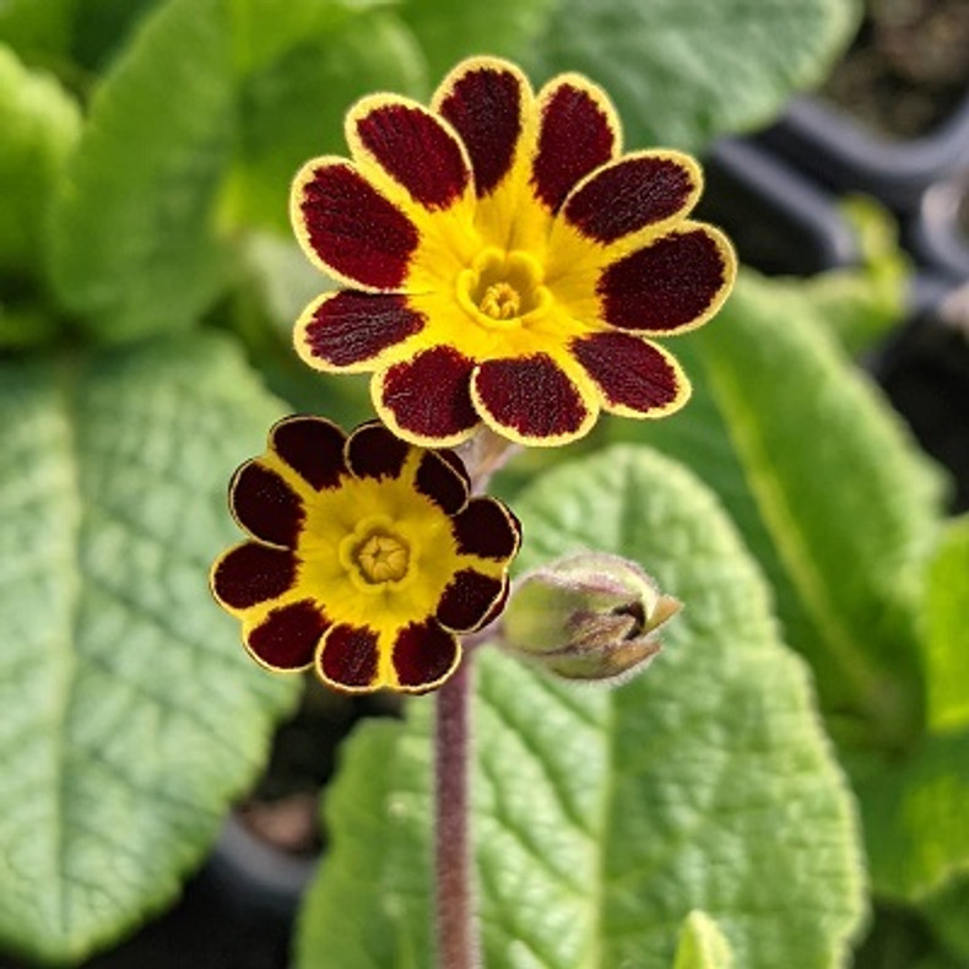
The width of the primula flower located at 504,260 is 27 mm.
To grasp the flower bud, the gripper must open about 8 mm.
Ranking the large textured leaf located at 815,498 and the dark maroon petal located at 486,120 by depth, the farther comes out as the large textured leaf.
